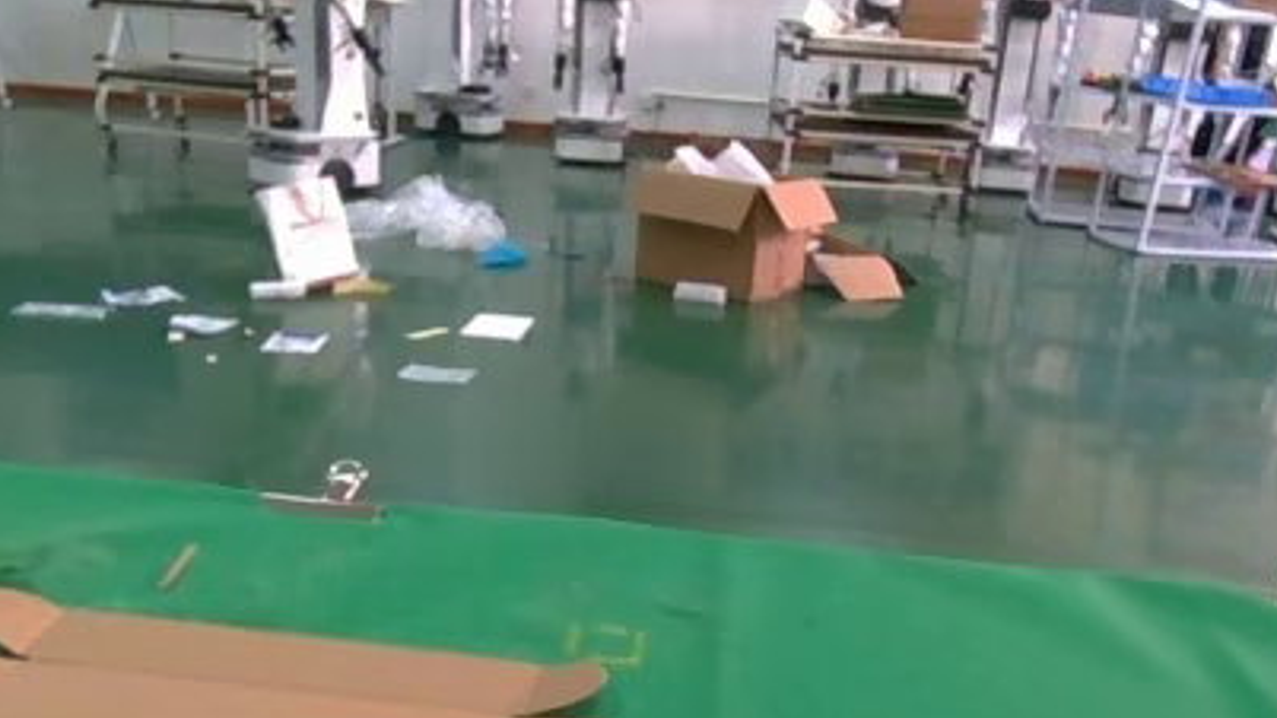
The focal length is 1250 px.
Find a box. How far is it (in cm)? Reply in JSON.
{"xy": [719, 230], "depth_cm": 413.2}
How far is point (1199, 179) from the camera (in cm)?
522.7
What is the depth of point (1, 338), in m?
3.435
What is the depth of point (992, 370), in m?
3.816
